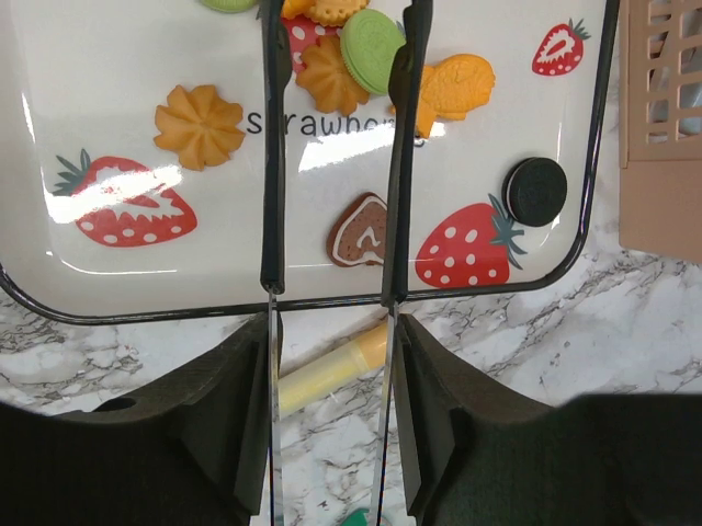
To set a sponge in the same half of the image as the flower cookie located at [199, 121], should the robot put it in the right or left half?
left
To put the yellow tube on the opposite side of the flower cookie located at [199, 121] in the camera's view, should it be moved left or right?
left
